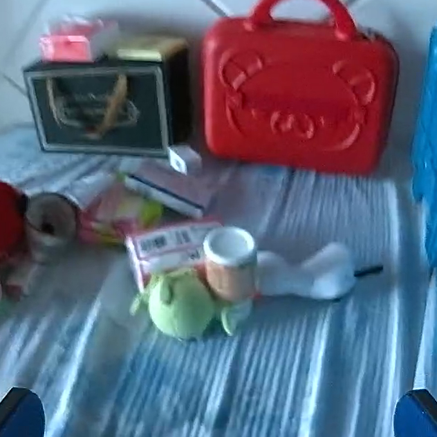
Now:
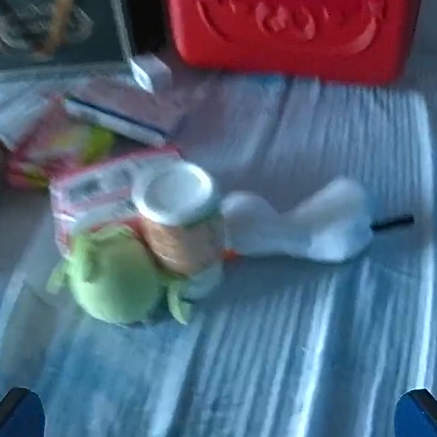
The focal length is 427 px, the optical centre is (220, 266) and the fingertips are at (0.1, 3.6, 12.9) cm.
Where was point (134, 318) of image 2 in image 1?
[192, 334]
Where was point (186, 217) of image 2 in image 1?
[240, 260]
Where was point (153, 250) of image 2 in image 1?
[210, 285]
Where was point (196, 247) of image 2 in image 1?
[242, 283]
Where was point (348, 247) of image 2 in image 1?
[339, 288]
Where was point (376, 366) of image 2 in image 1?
[360, 367]
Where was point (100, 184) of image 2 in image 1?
[166, 240]
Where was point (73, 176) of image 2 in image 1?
[144, 234]
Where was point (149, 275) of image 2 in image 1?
[206, 302]
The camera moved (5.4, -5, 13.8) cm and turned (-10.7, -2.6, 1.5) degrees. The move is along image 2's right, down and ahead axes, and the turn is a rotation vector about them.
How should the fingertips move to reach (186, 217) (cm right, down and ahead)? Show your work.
Same point in image 1: (240, 260)
Lens distortion: small
Without the rotation = (240, 260) rotated by (10.7, 2.6, -1.5) degrees = (259, 178)
Shift in x = 259 - 186 = 73 px
Pixels from centre = 259 - 220 = 39 px
Depth = (focal length · move right - pixels from centre · move ahead) / shift = (427 · 5.4 - 39 · 13.8) / 73 = (2305.8 - 538.2) / 73 = 1767.6 / 73 = 24.2 cm
Right of the camera = (x - centre x) · depth / focal length = (186 - 220) · 24.2 / 427 = -1.9 cm
Down from the camera = (y - centre y) · depth / focal length = (217 - 266) · 24.2 / 427 = -2.8 cm
Offset = (right, down, depth) - fingertips = (-1.9, -2.8, 24.2) - (0.1, 3.6, 12.9) = (-2.0, -6.4, 11.3) cm
Would the fingertips close on that exact spot? no
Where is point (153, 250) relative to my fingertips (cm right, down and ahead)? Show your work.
Same point in image 1: (210, 285)
Lens distortion: small
Without the rotation = (210, 285) rotated by (10.7, 2.6, -1.5) degrees = (229, 205)
Shift in x = 229 - 153 = 76 px
Pixels from centre = 229 - 220 = 9 px
Depth = (focal length · move right - pixels from centre · move ahead) / shift = (427 · 5.4 - 9 · 13.8) / 76 = (2305.8 - 124.2) / 76 = 2181.6 / 76 = 28.7 cm
Right of the camera = (x - centre x) · depth / focal length = (153 - 220) · 28.7 / 427 = -4.5 cm
Down from the camera = (y - centre y) · depth / focal length = (250 - 266) · 28.7 / 427 = -1.1 cm
Offset = (right, down, depth) - fingertips = (-4.5, -1.1, 28.7) - (0.1, 3.6, 12.9) = (-4.6, -4.7, 15.8) cm
Would the fingertips close on that exact spot? no
